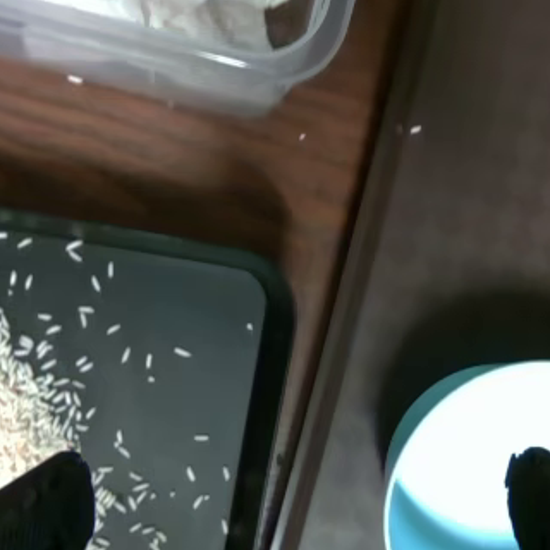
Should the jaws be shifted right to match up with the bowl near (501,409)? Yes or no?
yes
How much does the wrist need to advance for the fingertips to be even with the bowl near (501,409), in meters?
0.136 m
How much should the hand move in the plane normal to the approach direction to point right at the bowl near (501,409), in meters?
right 0.095 m; down 0.095 m
